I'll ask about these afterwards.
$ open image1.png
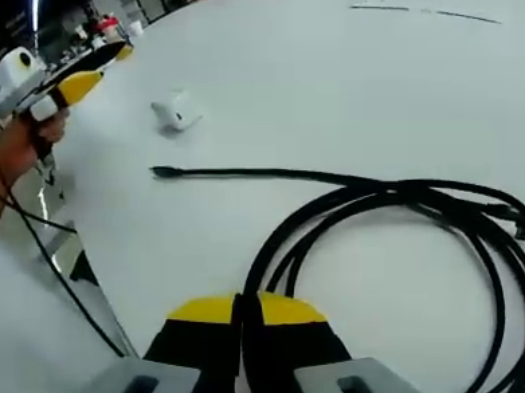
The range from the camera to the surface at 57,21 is 148 inches.
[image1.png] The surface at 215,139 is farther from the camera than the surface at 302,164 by 2 inches.
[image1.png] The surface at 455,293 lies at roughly 4 inches from the camera.
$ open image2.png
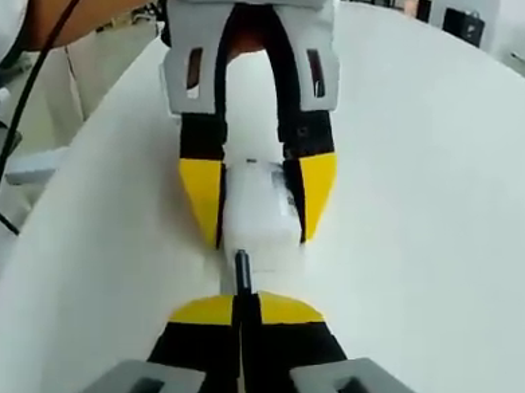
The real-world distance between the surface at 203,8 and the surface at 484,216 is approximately 9 inches.
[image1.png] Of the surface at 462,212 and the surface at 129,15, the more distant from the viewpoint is the surface at 129,15.
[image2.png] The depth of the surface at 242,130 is 9 inches.
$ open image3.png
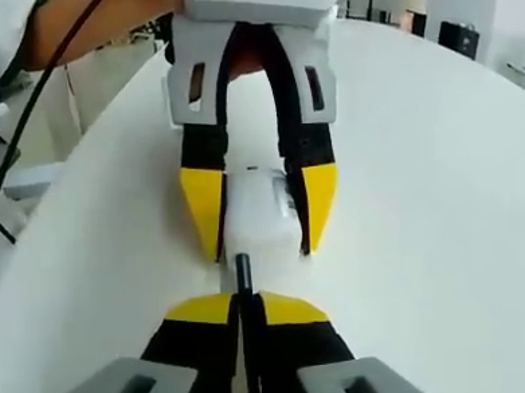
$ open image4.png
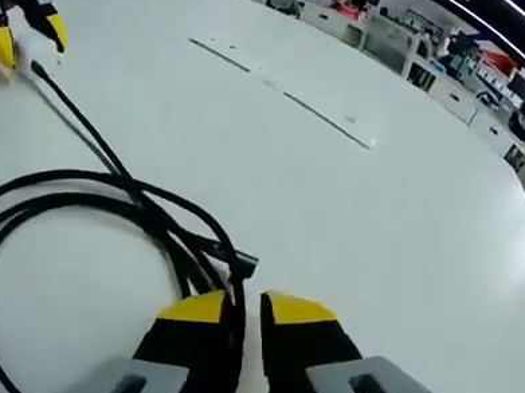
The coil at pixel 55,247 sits 5 inches from the camera.
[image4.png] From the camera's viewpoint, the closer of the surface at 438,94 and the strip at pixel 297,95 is the strip at pixel 297,95.
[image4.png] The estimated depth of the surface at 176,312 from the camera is 4 inches.
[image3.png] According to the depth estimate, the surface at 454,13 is 78 inches from the camera.
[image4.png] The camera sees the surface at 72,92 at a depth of 8 inches.
